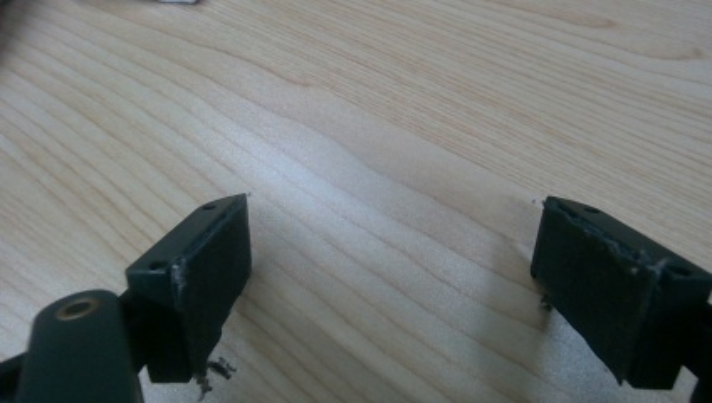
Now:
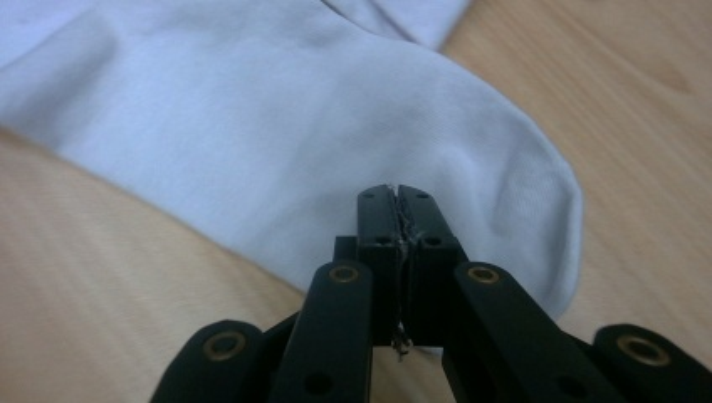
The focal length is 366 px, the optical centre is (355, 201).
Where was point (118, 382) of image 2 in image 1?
out of view
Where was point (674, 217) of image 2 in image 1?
[443, 40]
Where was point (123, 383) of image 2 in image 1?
out of view
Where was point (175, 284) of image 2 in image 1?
out of view
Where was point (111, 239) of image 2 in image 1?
out of view
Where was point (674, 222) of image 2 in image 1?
[444, 44]
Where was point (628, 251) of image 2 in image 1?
[406, 71]
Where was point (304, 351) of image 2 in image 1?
on the gripper
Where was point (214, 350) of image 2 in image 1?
on the gripper
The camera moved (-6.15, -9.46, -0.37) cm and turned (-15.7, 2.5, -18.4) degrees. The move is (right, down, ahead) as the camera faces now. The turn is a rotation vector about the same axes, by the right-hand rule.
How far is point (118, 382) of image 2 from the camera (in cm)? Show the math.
Same point in image 1: out of view, so can't triangulate
Estimated depth ≈ 9.6 cm
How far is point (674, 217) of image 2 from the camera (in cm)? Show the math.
Same point in image 1: (443, 40)
Lens distortion: small
With the camera's turn undone = (443, 40) rotated by (15.7, -2.5, 18.4) degrees = (510, -52)
Shift in y = -52 - 217 = -269 px
Pixels from centre = -52 - 201 = -253 px
Depth = (focal length * move down - pixels from centre * move ahead) / shift = (366 * (-9.46) - (-253) * (-0.37)) / (-269) = (-3462.36 - 93.61) / (-269) = -3555.97 / (-269) = 13.2 cm
